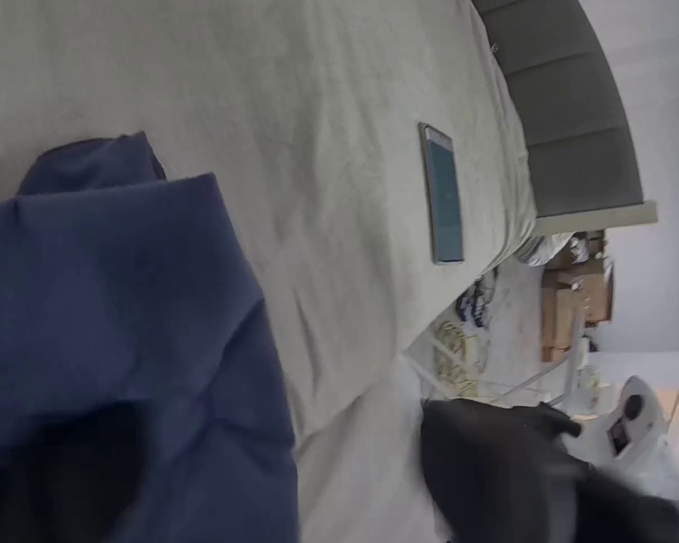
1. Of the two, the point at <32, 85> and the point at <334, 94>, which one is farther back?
The point at <334, 94>
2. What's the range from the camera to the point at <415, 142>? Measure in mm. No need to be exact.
334 millimeters
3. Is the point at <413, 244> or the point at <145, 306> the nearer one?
The point at <145, 306>
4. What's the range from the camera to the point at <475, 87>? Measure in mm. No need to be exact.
498 millimeters
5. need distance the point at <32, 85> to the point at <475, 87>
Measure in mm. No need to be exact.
621 millimeters
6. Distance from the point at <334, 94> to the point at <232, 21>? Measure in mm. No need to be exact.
98 millimeters
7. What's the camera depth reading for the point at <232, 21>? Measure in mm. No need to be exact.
164 millimeters
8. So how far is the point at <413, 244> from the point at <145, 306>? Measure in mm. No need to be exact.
272 millimeters
